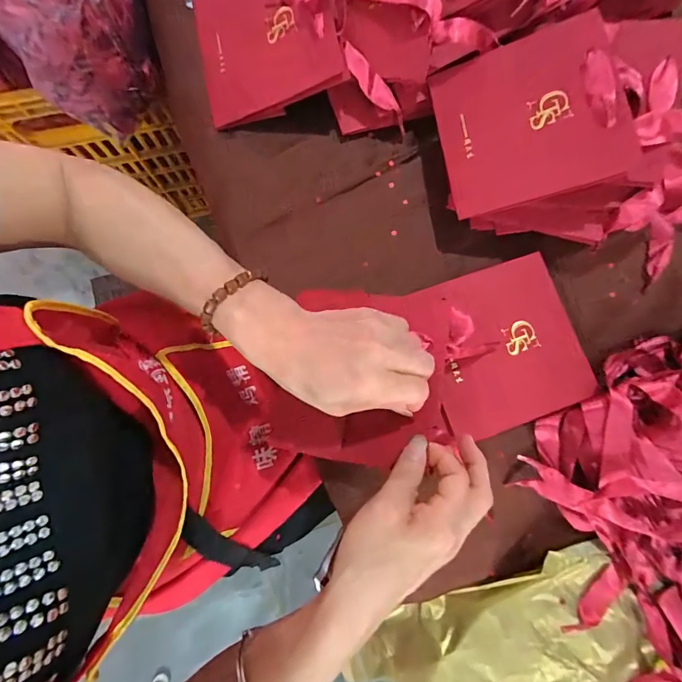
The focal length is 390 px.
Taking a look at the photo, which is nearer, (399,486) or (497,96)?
(399,486)

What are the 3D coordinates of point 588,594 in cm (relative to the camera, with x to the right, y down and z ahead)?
(21.4, 21.7, 34.5)

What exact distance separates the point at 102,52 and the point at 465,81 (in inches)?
15.62

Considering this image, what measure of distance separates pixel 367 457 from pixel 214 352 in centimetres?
22.0

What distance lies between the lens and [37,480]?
207mm

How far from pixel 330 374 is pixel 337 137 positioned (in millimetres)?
263

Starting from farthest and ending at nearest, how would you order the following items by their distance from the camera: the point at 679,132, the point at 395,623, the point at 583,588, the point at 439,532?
the point at 395,623
the point at 583,588
the point at 679,132
the point at 439,532

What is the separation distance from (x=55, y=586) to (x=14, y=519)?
3.8cm

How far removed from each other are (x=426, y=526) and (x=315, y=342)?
129mm

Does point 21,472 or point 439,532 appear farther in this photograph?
point 439,532

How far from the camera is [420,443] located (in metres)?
0.280

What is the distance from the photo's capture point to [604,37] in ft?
0.962

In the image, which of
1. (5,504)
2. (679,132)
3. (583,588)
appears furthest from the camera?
(583,588)

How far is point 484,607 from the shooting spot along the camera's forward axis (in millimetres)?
353

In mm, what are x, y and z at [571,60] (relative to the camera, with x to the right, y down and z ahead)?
(186, -227, 299)

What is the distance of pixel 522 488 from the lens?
13.94 inches

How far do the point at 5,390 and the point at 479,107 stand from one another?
1.263ft

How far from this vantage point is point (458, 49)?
32.6cm

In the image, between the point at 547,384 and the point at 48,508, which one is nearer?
the point at 48,508

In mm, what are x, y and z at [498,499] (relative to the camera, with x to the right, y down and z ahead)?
(141, 139, 353)

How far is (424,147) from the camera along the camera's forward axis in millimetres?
381

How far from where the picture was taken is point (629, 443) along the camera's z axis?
32.7cm

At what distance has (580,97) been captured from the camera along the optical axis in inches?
11.75
